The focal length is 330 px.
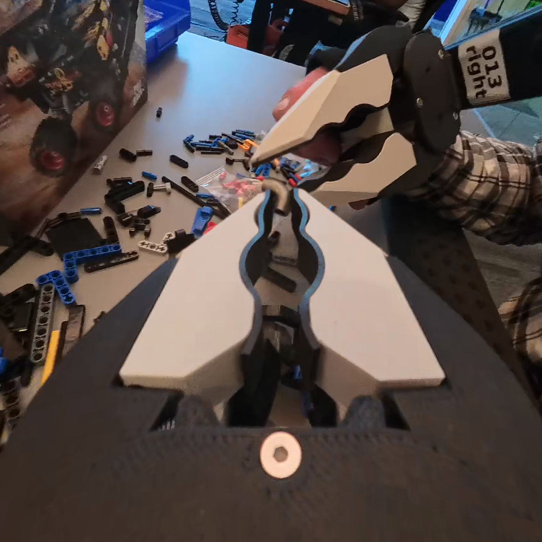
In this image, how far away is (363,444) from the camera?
54 millimetres

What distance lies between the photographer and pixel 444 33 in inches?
126.10

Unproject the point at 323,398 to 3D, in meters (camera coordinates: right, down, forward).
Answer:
(0.037, 0.084, 0.238)

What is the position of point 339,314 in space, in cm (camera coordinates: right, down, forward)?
(1.6, 0.9, 7.8)

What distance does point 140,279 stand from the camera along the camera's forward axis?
264 mm

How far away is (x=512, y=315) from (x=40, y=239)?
0.424 metres

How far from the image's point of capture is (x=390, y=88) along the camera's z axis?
0.170m

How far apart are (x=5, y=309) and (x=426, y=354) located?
0.252 metres

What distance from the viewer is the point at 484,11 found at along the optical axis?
3.086 metres

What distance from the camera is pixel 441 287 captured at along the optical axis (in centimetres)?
30.5

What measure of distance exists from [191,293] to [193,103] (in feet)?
1.407

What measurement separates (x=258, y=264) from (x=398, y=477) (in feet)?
0.222

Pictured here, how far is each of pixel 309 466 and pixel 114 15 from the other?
1.226 feet

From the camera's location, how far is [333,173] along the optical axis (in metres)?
0.166

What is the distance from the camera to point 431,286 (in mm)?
303

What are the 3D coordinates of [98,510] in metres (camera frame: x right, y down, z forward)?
(-0.023, 0.031, 0.050)

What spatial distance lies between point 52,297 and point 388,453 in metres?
0.244

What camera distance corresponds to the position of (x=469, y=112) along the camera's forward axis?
2.617m
